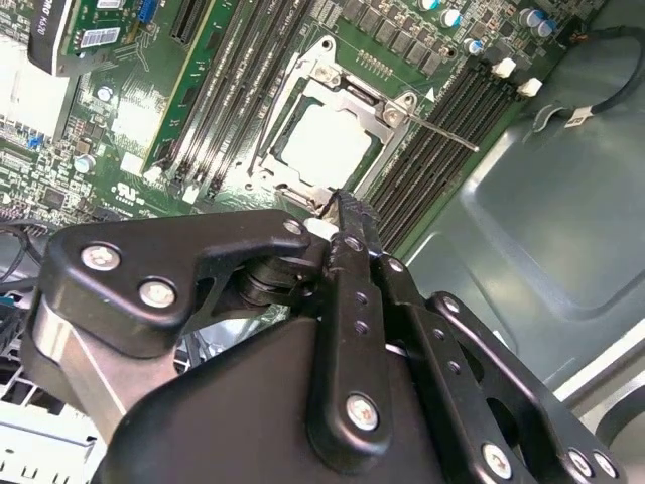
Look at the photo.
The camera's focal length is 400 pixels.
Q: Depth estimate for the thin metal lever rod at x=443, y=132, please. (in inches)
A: about 9.3 in
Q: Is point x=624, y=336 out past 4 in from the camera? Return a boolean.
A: true
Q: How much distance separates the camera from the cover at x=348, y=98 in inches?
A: about 8.8 in
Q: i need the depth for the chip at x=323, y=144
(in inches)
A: about 9.2 in
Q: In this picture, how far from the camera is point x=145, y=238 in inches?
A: about 3.1 in
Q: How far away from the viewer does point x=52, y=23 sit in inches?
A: about 5.6 in
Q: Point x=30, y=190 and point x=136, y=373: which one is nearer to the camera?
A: point x=136, y=373
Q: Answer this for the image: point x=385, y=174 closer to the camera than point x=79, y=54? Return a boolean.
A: false
